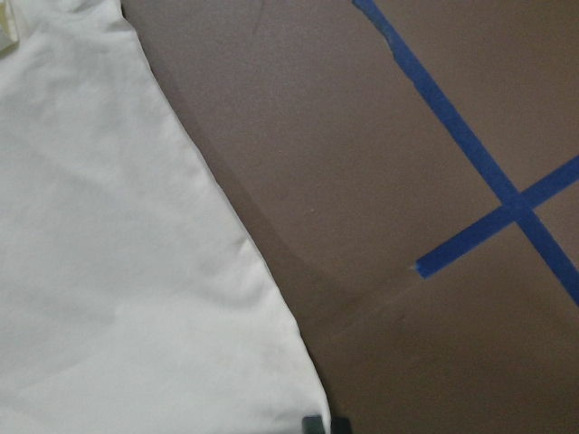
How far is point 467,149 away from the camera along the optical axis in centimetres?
21.7

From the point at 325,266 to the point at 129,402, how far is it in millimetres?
123

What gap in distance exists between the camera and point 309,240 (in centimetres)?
22.0

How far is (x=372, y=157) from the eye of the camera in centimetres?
22.2

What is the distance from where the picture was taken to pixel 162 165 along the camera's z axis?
0.232 meters

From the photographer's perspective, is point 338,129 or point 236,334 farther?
point 338,129

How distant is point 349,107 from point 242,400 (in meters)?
0.160

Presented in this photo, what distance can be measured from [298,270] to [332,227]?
29 millimetres

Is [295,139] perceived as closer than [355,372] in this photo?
No

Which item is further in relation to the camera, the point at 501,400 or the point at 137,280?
the point at 137,280

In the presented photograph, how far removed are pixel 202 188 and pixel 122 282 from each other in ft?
0.218

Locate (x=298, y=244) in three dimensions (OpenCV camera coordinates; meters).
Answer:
(0.004, 0.015, 0.221)

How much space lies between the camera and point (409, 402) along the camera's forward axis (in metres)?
0.204

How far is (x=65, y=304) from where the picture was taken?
22.9cm

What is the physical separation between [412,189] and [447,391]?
0.101 metres

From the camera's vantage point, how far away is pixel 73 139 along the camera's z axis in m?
0.243

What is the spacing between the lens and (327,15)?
23.6 centimetres

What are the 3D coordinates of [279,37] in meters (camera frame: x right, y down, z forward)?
(-0.007, -0.101, 0.238)

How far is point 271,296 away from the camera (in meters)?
0.208

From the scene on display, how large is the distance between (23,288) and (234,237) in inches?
4.92

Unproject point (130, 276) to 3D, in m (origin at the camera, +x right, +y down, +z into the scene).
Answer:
(-0.086, 0.033, 0.225)
